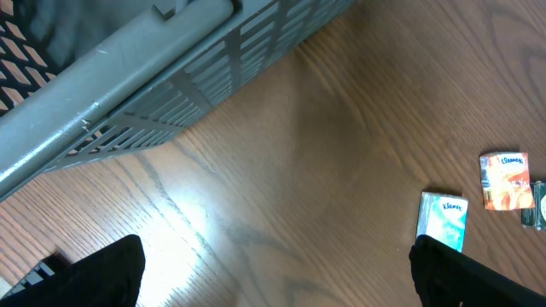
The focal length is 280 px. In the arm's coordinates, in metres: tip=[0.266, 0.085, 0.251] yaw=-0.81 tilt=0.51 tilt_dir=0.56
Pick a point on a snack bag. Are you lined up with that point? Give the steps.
Snack bag: pixel (505, 165)
Where the gripper would land: (251, 189)
Gap right in the image ≈ 0.326 m
Gap up in the image ≈ 0.033 m
Image right, in the arm's axes = (cos(yaw), sin(yaw)) = (cos(-0.81), sin(-0.81)) = (0.689, -0.724)
Image up, in the arm's axes = (-sin(yaw), cos(yaw)) = (0.724, 0.689)
Move = gap right * image right + gap up * image up = 0.326 * (0.689, -0.724) + 0.033 * (0.724, 0.689) = (0.249, -0.213) m
Goal = tip + move = (0.266, 0.085) + (0.249, -0.213) = (0.515, -0.128) m
Length of the move = sqrt(0.249^2 + (-0.213)^2) = 0.328 m
Lined up (within 0.02 m)? 0.328 >= 0.02, so no
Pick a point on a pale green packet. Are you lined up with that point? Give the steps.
Pale green packet: pixel (444, 208)
Where the gripper would land: (251, 189)
Gap right in the image ≈ 0.241 m
Gap up in the image ≈ -0.021 m
Image right, in the arm's axes = (cos(yaw), sin(yaw)) = (cos(-0.81), sin(-0.81)) = (0.689, -0.724)
Image up, in the arm's axes = (-sin(yaw), cos(yaw)) = (0.724, 0.689)
Move = gap right * image right + gap up * image up = 0.241 * (0.689, -0.724) + (-0.021) * (0.724, 0.689) = (0.151, -0.189) m
Goal = tip + move = (0.266, 0.085) + (0.151, -0.189) = (0.417, -0.104) m
Length of the move = sqrt(0.151^2 + (-0.189)^2) = 0.242 m
Lined up (within 0.02 m)? 0.242 >= 0.02, so no
